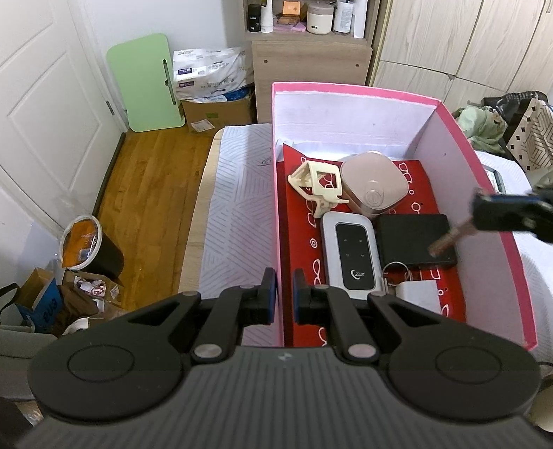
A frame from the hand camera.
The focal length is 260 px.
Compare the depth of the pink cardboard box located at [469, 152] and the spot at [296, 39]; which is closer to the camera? The pink cardboard box located at [469, 152]
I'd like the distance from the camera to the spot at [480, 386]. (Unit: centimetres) About 3.8 centimetres
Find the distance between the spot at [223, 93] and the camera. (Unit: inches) About 42.2 inches
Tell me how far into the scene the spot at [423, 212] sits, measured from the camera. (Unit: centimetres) About 29.4 centimetres
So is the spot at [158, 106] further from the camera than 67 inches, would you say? No
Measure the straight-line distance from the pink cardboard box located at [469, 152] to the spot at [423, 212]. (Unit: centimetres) About 9.5 centimetres
